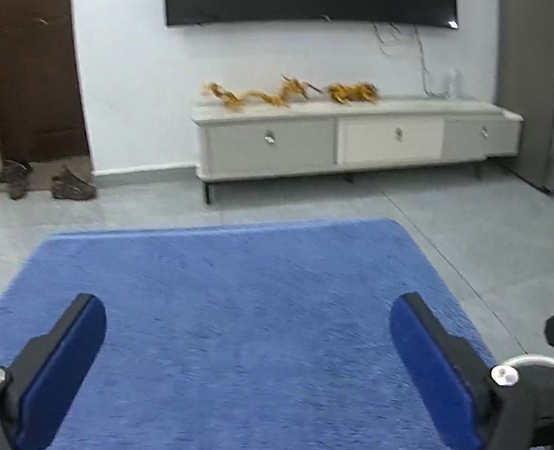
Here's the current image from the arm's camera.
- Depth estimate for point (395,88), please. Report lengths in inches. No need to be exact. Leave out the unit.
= 75
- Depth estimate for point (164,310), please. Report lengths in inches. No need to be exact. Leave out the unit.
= 17
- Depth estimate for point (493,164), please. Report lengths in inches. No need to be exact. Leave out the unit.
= 85
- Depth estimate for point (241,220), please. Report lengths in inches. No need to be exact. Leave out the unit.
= 63
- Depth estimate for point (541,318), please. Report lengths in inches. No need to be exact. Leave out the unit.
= 38
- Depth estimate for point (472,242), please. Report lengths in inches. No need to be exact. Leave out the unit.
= 54
